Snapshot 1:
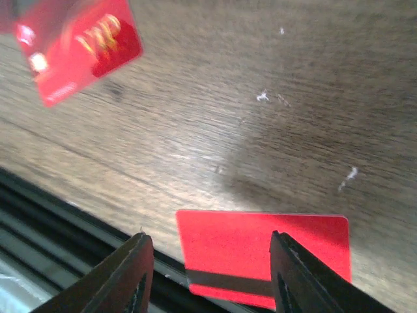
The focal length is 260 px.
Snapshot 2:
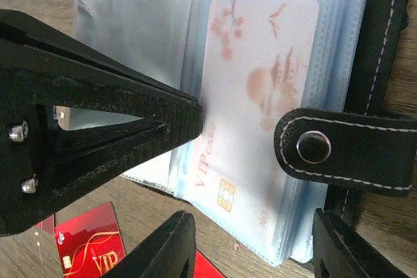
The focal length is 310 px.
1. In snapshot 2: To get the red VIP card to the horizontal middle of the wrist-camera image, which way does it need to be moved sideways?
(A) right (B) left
A
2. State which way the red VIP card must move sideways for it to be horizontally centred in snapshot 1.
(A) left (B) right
B
